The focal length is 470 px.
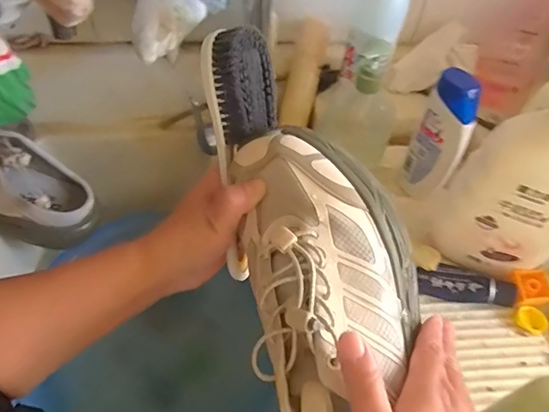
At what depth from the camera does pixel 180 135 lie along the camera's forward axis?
2.201 feet

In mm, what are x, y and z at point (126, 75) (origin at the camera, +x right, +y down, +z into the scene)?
(-206, -181, 653)

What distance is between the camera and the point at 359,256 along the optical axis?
0.977 feet

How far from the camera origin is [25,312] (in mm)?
303

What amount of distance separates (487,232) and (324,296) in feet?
0.894

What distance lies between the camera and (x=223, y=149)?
1.140 feet

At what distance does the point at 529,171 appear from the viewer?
0.416 m

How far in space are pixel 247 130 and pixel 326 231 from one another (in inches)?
3.64

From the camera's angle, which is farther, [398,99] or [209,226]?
[398,99]

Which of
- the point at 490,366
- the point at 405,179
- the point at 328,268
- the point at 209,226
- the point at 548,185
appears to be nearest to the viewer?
the point at 328,268

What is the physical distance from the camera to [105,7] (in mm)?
605

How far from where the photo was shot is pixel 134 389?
64.0 cm

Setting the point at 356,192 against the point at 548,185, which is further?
the point at 548,185

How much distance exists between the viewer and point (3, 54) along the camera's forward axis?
316 mm

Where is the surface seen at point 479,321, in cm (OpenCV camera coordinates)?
(21.4, 12.1, 49.6)

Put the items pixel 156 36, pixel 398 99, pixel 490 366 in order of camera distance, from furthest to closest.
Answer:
pixel 398 99, pixel 156 36, pixel 490 366

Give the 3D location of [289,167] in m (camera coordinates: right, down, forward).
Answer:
(0.010, -0.026, 0.311)

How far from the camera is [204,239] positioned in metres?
0.331

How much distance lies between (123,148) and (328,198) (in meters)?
0.442

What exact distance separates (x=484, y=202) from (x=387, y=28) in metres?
0.239

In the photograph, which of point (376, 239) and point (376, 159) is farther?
point (376, 159)

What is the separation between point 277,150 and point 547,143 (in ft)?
0.795

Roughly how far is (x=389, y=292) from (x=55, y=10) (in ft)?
0.849
